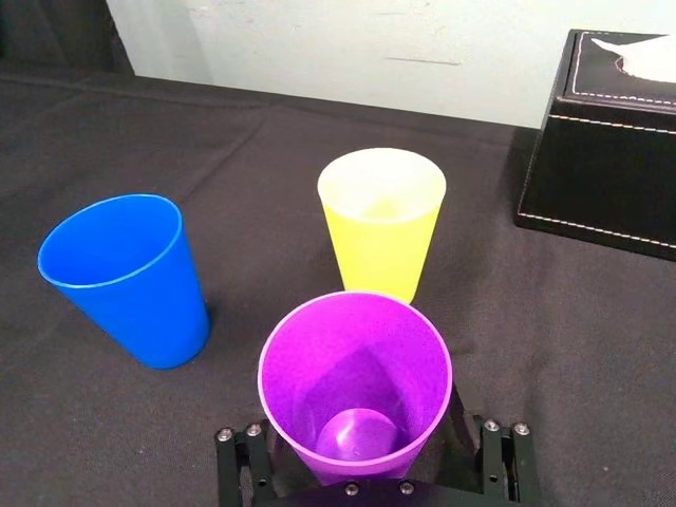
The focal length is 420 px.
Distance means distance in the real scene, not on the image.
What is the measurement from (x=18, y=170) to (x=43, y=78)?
252 mm

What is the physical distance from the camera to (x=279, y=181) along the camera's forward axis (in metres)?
0.359

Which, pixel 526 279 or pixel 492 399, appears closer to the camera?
pixel 492 399

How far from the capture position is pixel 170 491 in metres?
0.189

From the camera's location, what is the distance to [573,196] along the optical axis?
0.878ft

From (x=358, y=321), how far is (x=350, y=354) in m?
0.021

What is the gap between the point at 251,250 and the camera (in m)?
0.299

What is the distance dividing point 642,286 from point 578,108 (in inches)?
4.66

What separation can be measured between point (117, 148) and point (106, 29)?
434 millimetres

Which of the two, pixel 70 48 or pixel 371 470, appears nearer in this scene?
pixel 371 470

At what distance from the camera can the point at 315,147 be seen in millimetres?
393

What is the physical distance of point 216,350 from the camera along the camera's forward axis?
0.241 metres

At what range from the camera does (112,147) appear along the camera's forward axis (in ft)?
1.371

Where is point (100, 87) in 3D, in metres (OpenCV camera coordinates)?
(-0.311, -0.223, 0.530)

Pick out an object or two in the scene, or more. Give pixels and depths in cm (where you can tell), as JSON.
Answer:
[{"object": "yellow-green cup", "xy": [380, 222], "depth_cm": 18.6}, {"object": "blue cup", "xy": [121, 279]}, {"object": "tissue box", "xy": [613, 138], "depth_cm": 23.3}, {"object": "black cloth", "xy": [107, 424], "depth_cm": 21.3}, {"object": "purple cup", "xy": [356, 392], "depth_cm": 19.8}]

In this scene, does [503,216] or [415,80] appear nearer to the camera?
[503,216]

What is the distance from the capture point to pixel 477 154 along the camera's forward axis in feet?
1.210

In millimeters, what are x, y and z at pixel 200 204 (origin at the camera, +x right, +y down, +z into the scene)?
(-117, -46, 342)
